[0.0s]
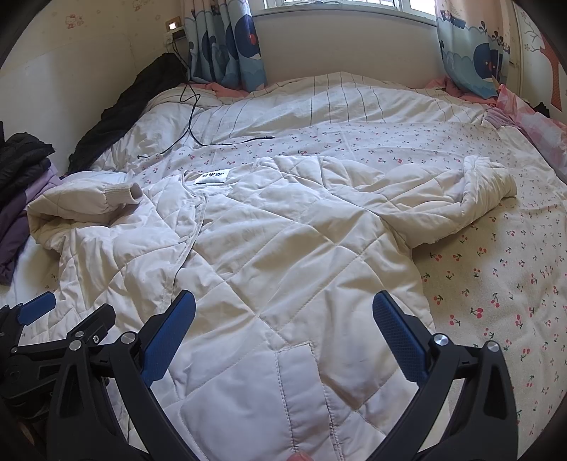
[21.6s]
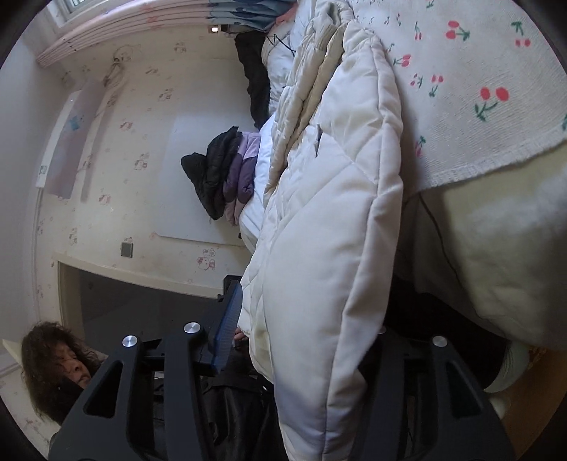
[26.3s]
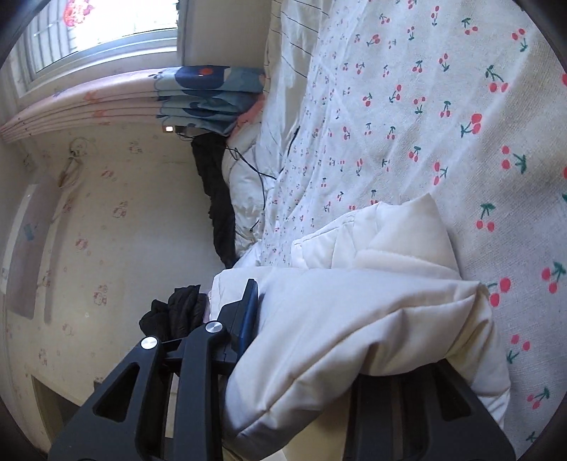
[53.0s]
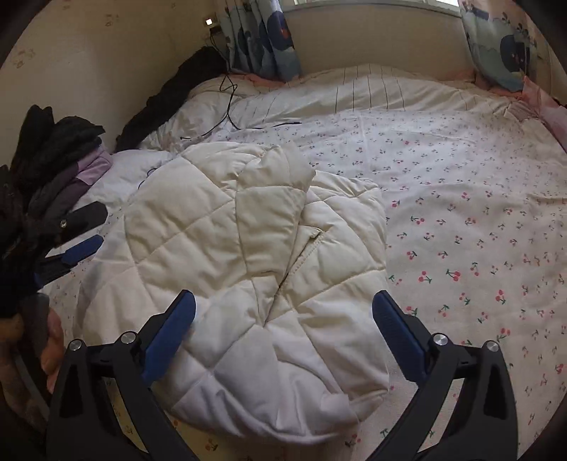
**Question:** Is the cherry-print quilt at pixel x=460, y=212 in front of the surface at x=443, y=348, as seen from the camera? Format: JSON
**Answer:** {"result": false}

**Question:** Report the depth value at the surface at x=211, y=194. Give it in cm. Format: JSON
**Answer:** {"result_cm": 17.5}

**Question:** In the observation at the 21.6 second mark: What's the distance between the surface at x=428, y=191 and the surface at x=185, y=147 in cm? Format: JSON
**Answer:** {"result_cm": 135.8}

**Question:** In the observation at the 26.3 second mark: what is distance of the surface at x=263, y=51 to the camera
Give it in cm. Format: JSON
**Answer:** {"result_cm": 64.3}

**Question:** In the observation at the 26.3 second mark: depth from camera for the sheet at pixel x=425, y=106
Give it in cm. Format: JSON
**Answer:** {"result_cm": 9.6}

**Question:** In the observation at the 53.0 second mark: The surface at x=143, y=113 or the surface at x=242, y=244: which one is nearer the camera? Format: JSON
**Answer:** {"result": "surface at x=242, y=244"}

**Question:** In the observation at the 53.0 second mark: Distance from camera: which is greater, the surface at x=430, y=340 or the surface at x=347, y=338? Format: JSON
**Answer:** {"result": "surface at x=347, y=338"}

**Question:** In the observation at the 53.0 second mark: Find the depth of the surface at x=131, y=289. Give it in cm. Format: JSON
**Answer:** {"result_cm": 12.1}

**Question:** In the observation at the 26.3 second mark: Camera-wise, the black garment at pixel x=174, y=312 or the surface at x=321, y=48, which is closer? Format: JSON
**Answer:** {"result": "surface at x=321, y=48"}

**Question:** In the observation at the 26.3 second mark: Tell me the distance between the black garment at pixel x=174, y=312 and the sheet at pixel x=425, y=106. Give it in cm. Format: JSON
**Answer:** {"result_cm": 84.0}

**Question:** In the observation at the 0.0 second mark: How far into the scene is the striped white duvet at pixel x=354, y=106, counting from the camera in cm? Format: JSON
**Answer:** {"result_cm": 55.5}

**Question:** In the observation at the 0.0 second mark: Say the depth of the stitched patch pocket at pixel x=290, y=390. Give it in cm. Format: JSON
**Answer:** {"result_cm": 11.8}

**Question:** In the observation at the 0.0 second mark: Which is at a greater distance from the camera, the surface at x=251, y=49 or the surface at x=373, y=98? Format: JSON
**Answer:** {"result": "surface at x=251, y=49"}

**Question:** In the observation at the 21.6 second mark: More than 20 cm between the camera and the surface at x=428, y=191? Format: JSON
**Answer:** {"result": false}

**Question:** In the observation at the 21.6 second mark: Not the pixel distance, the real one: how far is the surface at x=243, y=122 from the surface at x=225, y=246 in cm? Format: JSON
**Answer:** {"result_cm": 77.0}

